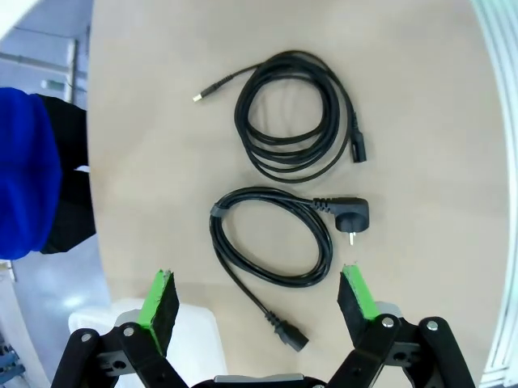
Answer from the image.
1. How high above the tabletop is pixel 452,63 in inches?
0.0
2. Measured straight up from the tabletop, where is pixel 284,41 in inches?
0.0
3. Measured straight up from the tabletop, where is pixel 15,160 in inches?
2.0
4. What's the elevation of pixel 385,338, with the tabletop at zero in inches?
9.5
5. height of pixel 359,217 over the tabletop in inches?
1.2
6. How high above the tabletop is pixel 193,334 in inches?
2.6
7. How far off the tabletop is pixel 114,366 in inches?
10.6
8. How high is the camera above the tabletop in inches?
13.0
